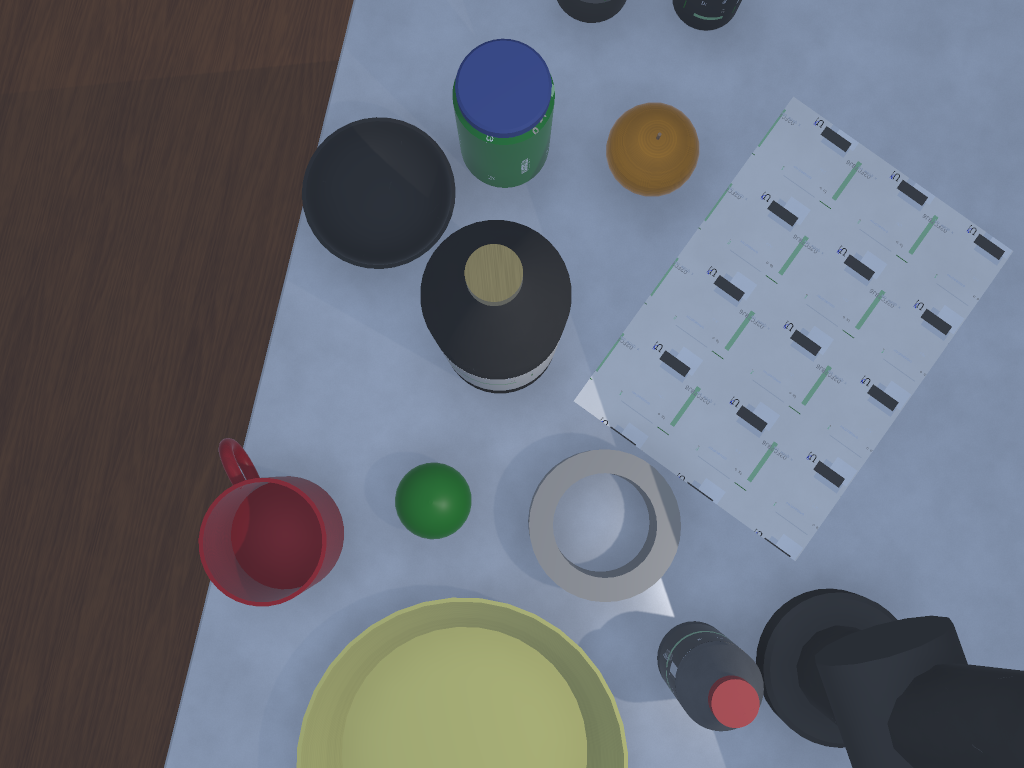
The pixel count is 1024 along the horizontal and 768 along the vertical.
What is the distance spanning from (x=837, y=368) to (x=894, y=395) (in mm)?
49

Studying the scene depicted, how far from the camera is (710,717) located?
754mm

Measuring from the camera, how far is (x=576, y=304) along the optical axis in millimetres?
908

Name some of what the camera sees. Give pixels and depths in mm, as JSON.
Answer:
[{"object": "bowl", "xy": [378, 193], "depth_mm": 910}]

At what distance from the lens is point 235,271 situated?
177.8 cm

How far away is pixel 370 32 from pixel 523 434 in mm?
340

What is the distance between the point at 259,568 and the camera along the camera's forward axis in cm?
89.1

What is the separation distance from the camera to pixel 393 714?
0.884 metres

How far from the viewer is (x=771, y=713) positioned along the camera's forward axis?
0.888m

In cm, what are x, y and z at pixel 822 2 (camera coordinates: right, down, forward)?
(24.6, -30.3, 92.4)

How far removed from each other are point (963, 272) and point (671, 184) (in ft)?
0.805

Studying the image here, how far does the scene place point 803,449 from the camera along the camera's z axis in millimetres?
901

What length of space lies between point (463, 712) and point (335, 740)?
9.8 centimetres

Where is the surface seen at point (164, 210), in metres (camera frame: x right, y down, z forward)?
(-0.532, -0.266, 1.784)

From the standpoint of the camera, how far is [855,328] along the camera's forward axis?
90.7 cm

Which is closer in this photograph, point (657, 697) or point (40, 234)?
point (657, 697)

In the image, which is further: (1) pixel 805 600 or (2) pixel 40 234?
(2) pixel 40 234

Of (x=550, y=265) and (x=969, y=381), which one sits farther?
(x=969, y=381)
